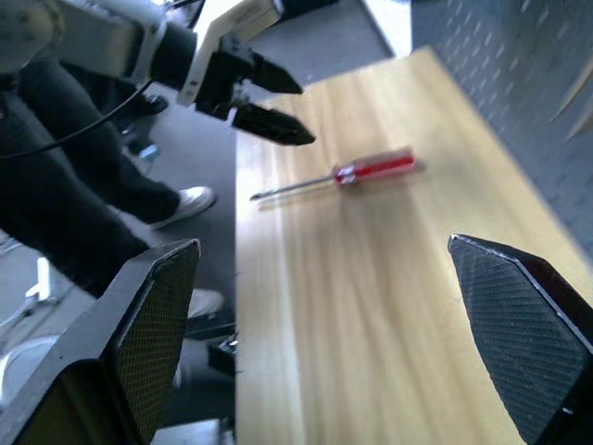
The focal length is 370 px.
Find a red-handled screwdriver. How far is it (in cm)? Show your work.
Location: (400, 161)
Endpoints: (251, 196), (415, 158)
Size in the image = sqrt((415 - 251)^2 + (196 - 158)^2) = 168 px
Actual size ≈ 18.2 cm
Distance = focal length * actual size / size in the image = 370 * 18.2 / 168 = 40.1 cm
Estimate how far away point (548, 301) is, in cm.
6.4
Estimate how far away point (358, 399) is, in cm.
26.5
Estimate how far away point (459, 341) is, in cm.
26.9
